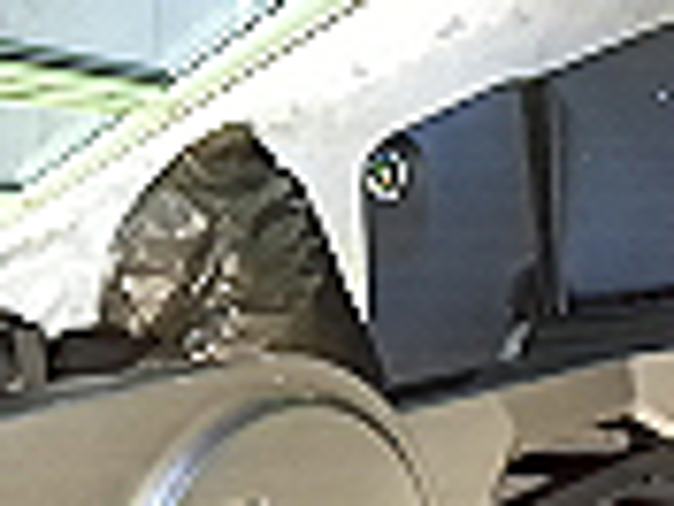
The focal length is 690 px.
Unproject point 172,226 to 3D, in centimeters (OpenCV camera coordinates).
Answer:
(-9.8, -1.6, 42.4)

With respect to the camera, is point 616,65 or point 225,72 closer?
point 616,65

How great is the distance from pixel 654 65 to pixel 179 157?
40.7 cm

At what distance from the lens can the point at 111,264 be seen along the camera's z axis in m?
0.43

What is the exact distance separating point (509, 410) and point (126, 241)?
0.822 feet

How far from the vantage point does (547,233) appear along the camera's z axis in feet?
2.09

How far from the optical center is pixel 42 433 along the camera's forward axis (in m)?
0.18

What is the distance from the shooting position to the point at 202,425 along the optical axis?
0.19m

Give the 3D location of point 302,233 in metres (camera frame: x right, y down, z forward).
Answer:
(-0.022, -0.013, 0.460)

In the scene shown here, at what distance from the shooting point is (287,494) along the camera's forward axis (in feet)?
0.65

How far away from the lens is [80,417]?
7.32 inches

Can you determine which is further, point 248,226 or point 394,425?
point 248,226

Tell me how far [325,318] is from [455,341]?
0.27m

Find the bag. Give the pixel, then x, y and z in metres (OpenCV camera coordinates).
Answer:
(225, 256), at (-0.067, 0.002, 0.429)

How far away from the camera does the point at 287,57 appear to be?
126.4 cm

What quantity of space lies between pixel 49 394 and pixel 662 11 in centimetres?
78.6

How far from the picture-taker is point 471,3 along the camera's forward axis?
0.95 meters

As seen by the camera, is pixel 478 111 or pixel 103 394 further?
pixel 478 111
